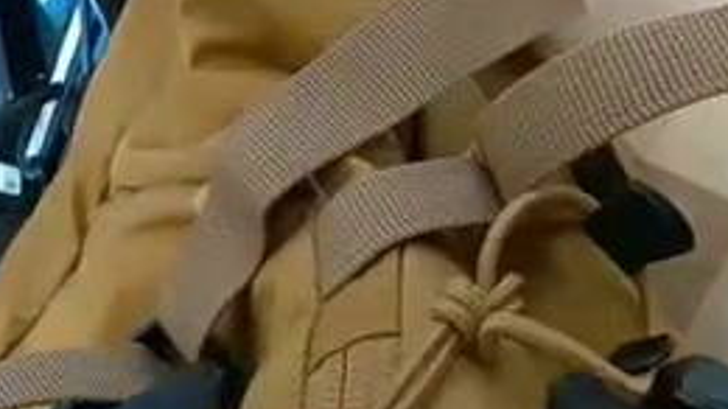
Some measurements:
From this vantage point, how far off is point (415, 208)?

5.5 inches or so.

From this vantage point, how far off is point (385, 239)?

5.4 inches or so.

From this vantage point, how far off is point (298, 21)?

7.5 inches or so.

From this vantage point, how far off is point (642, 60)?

5.6 inches or so.

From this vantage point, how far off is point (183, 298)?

6.4 inches or so.

